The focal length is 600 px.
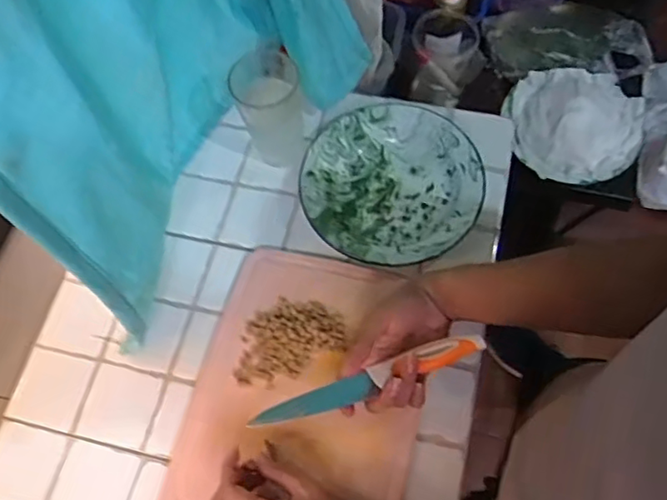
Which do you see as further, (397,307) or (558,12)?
(558,12)

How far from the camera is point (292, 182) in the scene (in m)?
0.743

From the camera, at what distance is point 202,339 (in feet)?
2.227

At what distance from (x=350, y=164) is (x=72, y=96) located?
385mm

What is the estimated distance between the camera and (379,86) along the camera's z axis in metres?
0.831

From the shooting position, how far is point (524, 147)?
35.60 inches

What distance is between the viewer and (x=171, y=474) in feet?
2.040

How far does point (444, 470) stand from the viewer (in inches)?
24.01

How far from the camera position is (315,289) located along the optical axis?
2.253 feet

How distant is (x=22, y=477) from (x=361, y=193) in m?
0.484

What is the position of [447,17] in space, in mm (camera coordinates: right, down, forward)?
(168, -343, 879)

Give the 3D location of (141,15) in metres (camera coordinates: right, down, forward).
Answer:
(-0.160, -0.195, 0.499)

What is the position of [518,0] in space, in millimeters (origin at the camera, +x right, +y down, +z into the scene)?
(313, -423, 1010)

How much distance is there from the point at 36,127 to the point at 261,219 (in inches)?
13.70

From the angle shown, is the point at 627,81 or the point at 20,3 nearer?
the point at 20,3

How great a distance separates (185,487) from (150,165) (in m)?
0.326

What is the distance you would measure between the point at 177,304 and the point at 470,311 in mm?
331

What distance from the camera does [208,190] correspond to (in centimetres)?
75.0

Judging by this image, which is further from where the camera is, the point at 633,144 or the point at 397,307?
the point at 633,144

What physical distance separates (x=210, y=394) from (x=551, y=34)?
753 mm

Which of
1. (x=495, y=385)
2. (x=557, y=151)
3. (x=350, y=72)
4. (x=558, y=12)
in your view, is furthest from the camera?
(x=495, y=385)

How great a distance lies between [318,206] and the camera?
2.304ft

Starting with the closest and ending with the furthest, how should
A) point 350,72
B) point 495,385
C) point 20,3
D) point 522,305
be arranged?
point 20,3, point 522,305, point 350,72, point 495,385
